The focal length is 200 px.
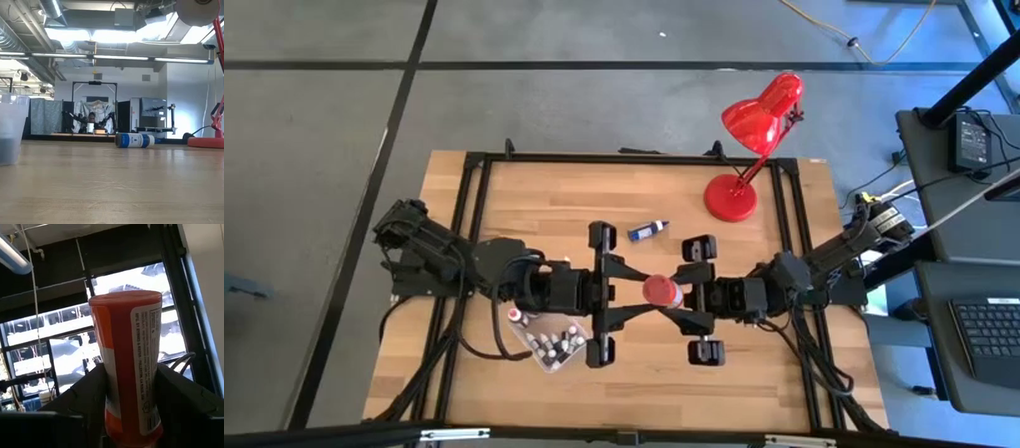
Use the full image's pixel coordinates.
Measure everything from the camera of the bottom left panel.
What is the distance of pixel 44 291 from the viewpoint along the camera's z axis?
3.01 metres

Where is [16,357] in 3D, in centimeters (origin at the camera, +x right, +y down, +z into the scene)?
(-143.4, 32.2, 301.0)

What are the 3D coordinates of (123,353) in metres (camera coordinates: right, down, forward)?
(0.005, 0.007, 0.085)

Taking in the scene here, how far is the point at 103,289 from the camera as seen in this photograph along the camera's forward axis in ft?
9.85

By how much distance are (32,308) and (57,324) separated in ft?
1.50

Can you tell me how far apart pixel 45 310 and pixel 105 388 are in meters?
3.17

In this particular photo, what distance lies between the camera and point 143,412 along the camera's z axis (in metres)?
0.10

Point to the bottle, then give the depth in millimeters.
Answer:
(129,367), 87 millimeters

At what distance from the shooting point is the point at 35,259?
298.8cm

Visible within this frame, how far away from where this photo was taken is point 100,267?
9.692ft

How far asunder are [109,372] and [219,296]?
2.89m

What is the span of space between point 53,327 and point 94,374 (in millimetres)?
3088

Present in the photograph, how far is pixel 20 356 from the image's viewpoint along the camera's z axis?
3.01 metres

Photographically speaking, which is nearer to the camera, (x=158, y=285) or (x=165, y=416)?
(x=165, y=416)

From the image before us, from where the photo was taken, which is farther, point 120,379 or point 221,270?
point 221,270

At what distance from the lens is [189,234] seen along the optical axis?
2.55 m

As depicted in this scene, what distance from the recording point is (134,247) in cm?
294.2

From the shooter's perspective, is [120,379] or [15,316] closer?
[120,379]
